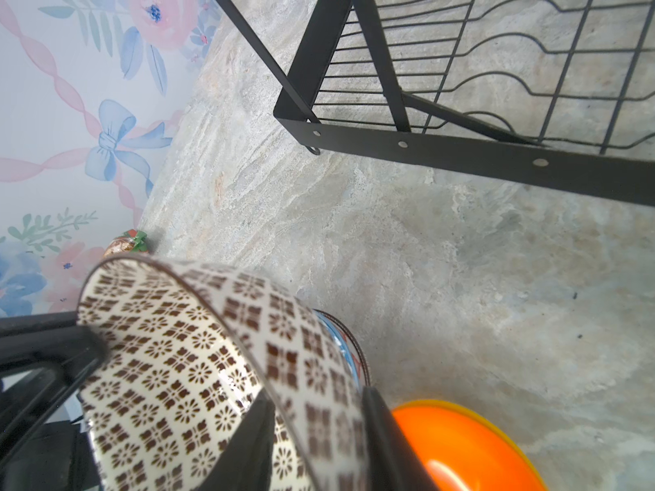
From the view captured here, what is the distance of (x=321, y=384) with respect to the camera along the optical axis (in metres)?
0.064

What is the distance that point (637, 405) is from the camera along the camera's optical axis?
0.181 metres

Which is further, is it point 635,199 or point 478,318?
point 478,318

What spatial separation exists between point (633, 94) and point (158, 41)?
2.341 feet

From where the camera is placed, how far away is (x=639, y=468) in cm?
17.5

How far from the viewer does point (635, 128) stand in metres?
0.207

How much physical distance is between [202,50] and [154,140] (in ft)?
0.729

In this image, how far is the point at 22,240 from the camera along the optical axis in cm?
45.9

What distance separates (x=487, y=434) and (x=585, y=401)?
9.4 cm

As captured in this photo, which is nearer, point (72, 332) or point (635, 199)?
point (72, 332)

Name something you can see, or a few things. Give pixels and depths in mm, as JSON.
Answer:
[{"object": "yellow bowl", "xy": [461, 446], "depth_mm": 168}]

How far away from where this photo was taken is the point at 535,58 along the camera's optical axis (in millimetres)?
248

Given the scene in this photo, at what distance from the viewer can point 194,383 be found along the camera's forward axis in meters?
0.116

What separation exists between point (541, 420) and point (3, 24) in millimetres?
774

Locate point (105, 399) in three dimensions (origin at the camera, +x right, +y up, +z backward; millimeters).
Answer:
(-88, -57, -106)

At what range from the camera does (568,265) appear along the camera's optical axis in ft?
0.695

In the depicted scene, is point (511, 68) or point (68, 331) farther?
point (511, 68)

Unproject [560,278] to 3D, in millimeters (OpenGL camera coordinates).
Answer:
(174, -23, -212)
